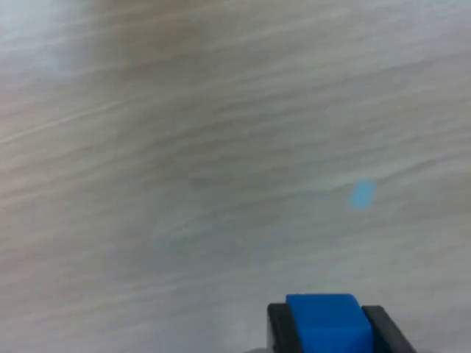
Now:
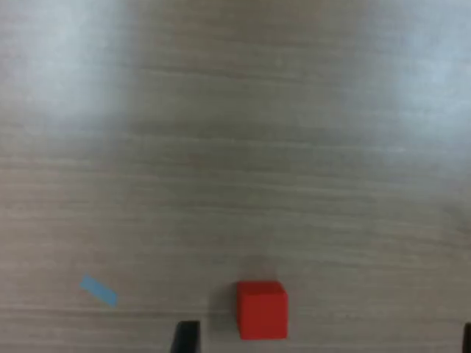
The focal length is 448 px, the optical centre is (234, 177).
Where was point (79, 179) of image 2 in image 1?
out of view
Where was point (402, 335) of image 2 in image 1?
out of view
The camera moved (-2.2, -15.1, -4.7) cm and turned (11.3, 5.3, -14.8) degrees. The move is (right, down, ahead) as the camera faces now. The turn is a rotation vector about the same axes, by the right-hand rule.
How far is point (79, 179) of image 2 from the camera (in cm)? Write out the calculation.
In image 1: out of view, so can't triangulate
Depth ≈ 25.8 cm
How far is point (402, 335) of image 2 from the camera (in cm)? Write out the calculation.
In image 1: out of view, so can't triangulate
Depth ≈ 28.3 cm
